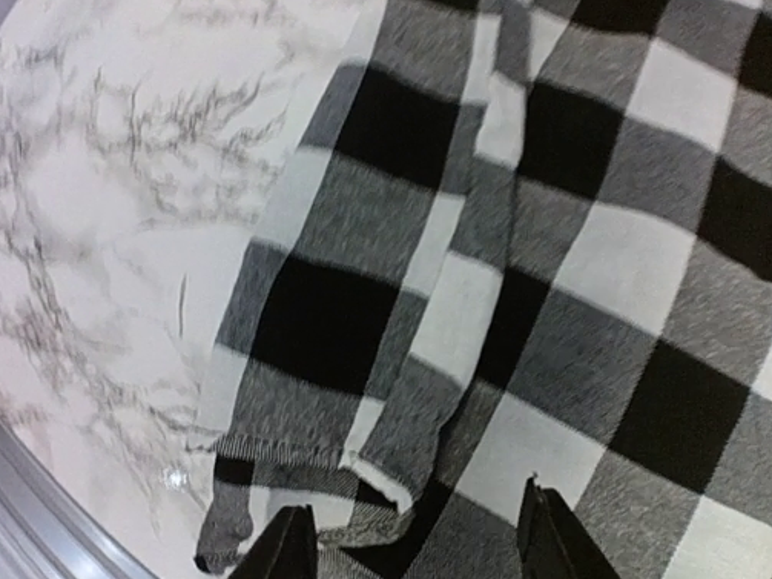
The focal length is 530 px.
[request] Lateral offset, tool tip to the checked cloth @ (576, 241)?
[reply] 6.1 cm right or so.
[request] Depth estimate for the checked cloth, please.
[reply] I'd say 17.7 cm.
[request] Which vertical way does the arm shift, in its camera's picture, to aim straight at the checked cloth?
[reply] Shift up.
